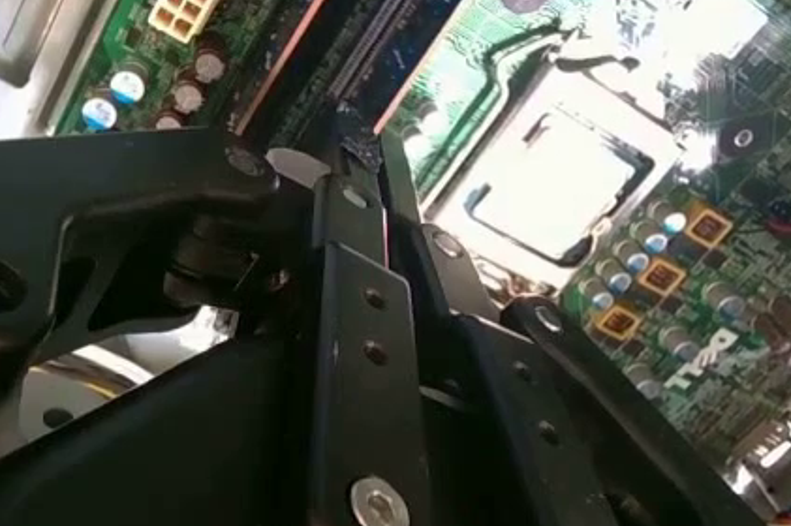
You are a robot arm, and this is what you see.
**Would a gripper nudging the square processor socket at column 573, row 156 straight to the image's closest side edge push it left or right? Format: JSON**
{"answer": "right"}

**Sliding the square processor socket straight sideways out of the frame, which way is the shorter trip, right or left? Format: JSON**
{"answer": "right"}

